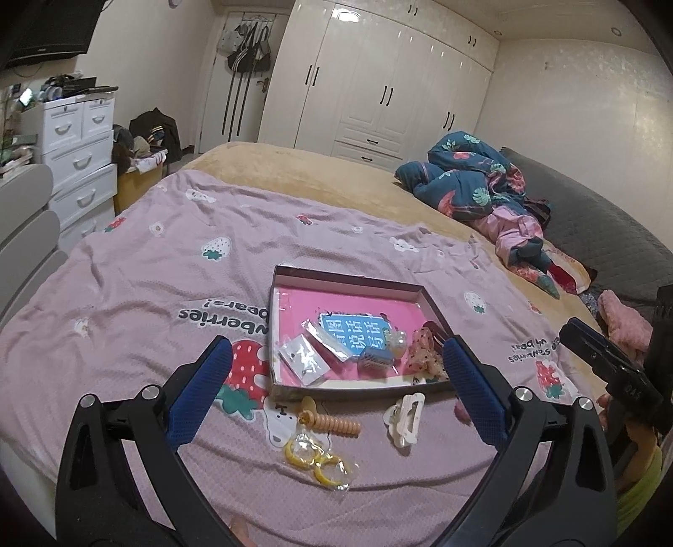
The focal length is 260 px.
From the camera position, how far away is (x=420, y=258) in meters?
0.68

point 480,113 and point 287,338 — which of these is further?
point 480,113

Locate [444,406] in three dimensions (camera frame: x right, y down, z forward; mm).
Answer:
(162, 205, 322)

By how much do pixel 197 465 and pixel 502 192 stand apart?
1.59 meters

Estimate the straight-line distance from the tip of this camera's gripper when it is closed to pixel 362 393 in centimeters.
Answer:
19.3

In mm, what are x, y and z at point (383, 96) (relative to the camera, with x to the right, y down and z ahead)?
(503, -1806, 2265)

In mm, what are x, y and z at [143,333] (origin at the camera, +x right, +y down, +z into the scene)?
(-260, 89, 271)

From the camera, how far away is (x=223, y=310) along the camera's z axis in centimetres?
35.2

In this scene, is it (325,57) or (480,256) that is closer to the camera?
(480,256)

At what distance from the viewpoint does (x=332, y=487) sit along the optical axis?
19.4 cm

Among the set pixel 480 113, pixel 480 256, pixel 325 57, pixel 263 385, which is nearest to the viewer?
pixel 263 385

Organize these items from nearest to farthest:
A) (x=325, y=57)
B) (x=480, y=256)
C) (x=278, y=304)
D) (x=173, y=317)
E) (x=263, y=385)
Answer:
(x=263, y=385) → (x=173, y=317) → (x=278, y=304) → (x=480, y=256) → (x=325, y=57)

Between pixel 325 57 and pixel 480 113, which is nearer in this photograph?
pixel 325 57

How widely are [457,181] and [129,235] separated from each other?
1.42 metres

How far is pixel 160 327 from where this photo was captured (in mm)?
292

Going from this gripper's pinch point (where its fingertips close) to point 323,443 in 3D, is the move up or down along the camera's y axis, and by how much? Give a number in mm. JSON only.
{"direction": "down", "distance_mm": 161}

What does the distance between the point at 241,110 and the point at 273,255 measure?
3079 millimetres

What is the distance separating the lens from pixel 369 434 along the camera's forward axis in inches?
10.41

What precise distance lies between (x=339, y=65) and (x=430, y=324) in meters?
2.68

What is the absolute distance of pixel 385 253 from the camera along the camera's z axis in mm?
638

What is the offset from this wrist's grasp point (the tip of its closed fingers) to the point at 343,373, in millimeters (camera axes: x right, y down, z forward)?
(10, 109, 204)

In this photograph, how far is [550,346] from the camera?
48.3 cm

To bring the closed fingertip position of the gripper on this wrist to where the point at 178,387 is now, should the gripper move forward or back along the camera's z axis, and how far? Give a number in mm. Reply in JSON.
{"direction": "back", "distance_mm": 62}

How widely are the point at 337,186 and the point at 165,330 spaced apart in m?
0.95

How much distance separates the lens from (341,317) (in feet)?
1.39

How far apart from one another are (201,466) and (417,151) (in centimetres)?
310.0

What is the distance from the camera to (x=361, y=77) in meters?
2.12
